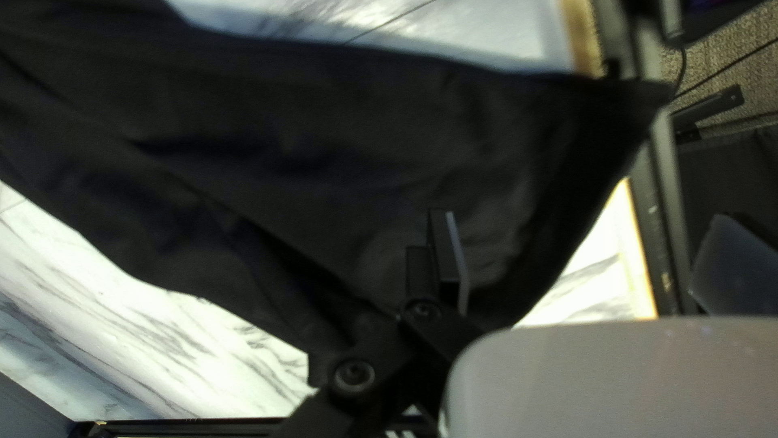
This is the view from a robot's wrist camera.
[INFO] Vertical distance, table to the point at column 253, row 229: 1.8 centimeters
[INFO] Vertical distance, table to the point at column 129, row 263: 2.4 centimeters
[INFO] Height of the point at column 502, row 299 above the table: 1.6 centimeters
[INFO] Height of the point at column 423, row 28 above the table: 0.0 centimeters
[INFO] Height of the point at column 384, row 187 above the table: 1.5 centimeters
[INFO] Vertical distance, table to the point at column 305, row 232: 2.5 centimeters
